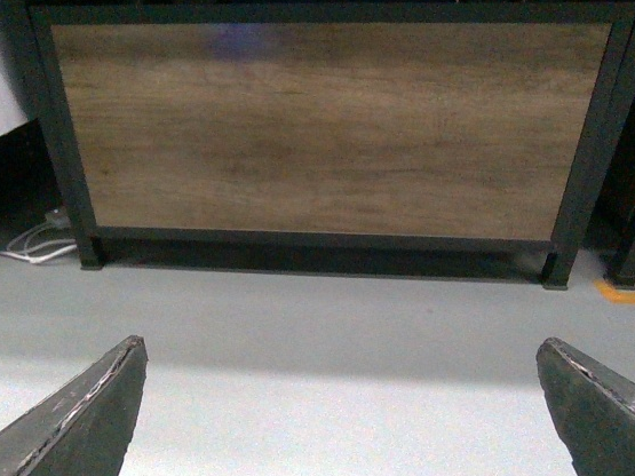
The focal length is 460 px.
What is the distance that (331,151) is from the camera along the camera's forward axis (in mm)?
871

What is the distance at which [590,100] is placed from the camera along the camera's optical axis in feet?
2.65

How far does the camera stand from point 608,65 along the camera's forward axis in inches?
30.80

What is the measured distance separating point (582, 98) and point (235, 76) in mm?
608

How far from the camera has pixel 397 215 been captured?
0.93 m

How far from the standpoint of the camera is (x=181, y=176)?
0.92 m

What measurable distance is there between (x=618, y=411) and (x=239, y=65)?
2.678ft

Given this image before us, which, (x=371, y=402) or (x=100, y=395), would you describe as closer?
(x=100, y=395)

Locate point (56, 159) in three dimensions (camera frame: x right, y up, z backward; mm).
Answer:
(-534, 161, -913)

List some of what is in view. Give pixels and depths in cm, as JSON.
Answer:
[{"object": "wood panel", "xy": [324, 126], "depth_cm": 84.8}]

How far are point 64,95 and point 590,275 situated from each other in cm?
117.0

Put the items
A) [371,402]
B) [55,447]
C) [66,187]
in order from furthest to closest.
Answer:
[66,187] → [371,402] → [55,447]

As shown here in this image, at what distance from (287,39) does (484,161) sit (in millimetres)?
421

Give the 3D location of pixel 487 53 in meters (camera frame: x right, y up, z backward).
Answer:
(0.285, 0.309, -0.778)

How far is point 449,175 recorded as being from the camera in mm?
884

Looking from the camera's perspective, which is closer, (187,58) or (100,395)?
(100,395)

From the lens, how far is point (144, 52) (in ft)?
2.61

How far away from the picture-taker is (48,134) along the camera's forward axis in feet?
2.91
